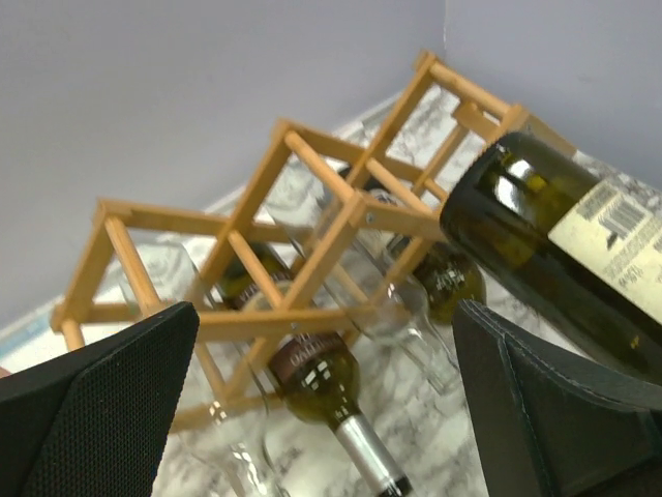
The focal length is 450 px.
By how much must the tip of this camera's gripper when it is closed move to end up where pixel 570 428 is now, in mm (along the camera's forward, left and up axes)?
(-74, -44, -10)

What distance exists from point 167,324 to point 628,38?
66.1 centimetres

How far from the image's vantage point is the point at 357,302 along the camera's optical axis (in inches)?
14.15

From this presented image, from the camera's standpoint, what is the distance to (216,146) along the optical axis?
614mm

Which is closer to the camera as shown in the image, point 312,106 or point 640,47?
point 640,47

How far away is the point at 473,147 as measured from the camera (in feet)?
2.203

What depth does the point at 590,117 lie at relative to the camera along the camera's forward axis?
0.646 meters

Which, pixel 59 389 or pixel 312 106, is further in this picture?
pixel 312 106

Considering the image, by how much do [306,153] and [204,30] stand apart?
270mm

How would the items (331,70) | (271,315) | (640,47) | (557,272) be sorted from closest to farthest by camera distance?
(557,272) < (271,315) < (640,47) < (331,70)

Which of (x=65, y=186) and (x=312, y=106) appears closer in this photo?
(x=65, y=186)

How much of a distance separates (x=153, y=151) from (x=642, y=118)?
642mm

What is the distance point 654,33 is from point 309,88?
1.445 ft

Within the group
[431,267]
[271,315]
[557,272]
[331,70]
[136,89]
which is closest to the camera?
[557,272]

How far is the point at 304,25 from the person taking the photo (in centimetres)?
59.3

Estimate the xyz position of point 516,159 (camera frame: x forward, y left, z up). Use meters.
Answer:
(0.225, -0.095, 0.045)

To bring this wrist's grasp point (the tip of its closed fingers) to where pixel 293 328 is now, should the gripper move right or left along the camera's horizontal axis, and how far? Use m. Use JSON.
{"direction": "left", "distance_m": 0.026}

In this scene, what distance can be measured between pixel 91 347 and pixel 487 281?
1.595 feet

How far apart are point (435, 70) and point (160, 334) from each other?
1.193ft

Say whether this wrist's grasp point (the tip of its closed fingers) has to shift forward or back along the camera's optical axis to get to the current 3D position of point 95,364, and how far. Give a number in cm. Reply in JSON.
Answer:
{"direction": "back", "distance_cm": 5.8}

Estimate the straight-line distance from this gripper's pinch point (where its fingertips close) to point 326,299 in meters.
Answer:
0.233

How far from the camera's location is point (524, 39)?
0.663 metres

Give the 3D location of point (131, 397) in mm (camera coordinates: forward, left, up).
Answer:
(103, 46, -34)

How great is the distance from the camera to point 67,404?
0.079m

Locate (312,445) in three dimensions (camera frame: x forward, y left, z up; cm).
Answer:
(43.7, 1.7, -19.4)

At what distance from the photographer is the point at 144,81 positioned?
505 mm

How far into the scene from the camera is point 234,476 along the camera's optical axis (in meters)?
0.291
